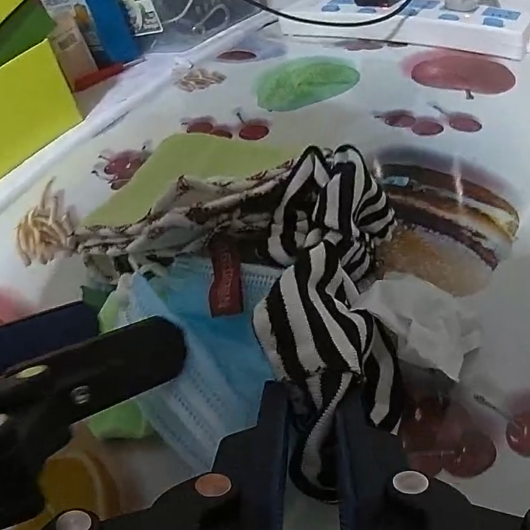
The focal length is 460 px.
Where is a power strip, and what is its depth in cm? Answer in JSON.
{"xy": [497, 31], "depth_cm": 31.4}
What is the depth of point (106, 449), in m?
0.159
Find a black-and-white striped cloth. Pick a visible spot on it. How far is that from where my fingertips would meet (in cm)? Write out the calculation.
Where the fingertips would meet: at (307, 407), depth ≈ 12.9 cm
Black-and-white striped cloth: at (333, 214), depth ≈ 15.5 cm
Forward = object depth - fingertip depth = 15.5 - 12.9 = 2.6 cm
Right of the fingertips ≈ 0.9 cm
Down from the fingertips ≈ -6.0 cm
Total distance = √(forward² + right² + down²) = √(2.6² + 0.9² + (-6.0)²) = 6.6 cm
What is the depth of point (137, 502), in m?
0.143
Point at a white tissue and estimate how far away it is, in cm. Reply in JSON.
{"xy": [436, 327], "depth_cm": 13.8}
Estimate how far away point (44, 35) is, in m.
0.332
